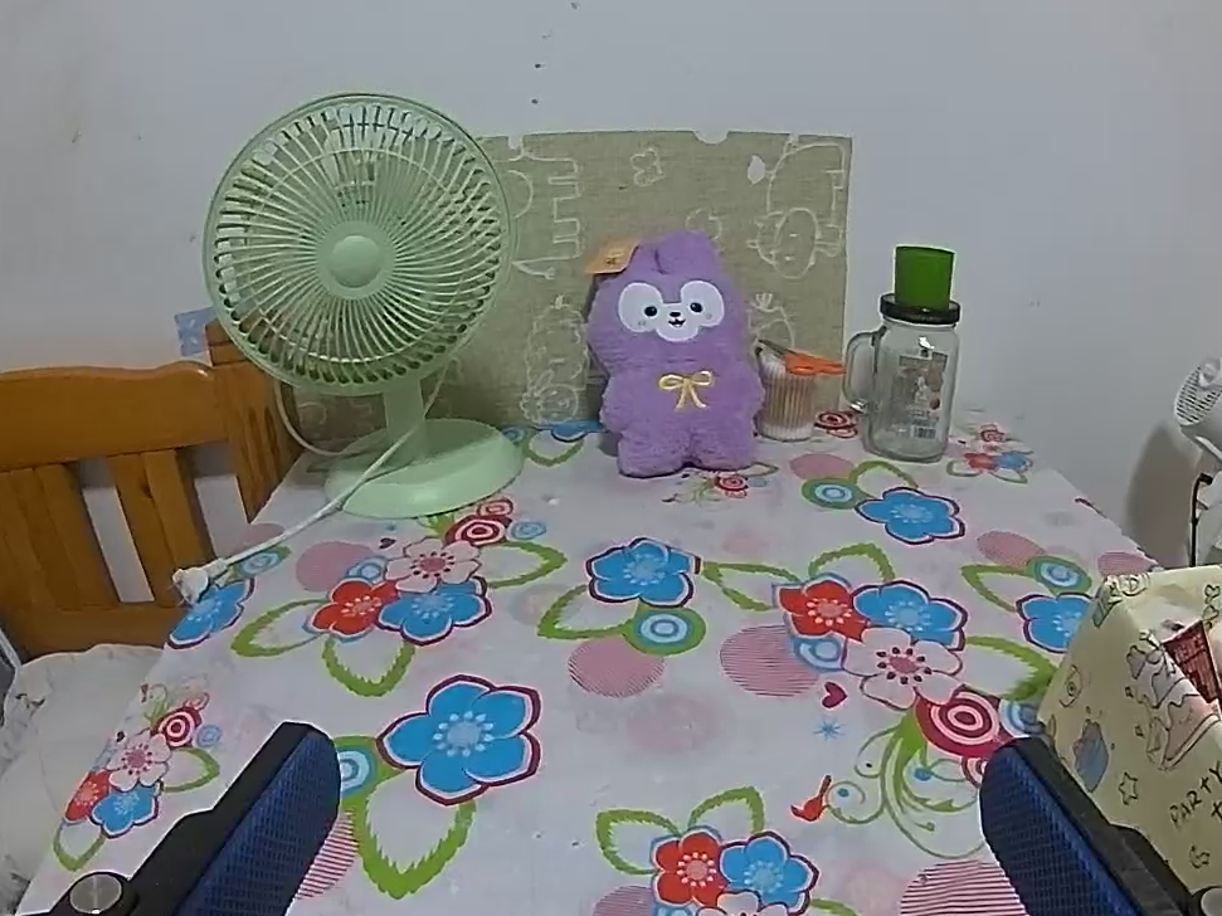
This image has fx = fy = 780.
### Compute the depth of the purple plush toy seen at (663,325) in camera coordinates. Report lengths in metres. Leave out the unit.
0.641

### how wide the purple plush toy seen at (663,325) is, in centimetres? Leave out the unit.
12.6

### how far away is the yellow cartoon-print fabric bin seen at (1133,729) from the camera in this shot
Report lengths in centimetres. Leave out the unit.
27.2

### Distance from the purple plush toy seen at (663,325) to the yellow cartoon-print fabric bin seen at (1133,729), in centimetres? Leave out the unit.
48.5

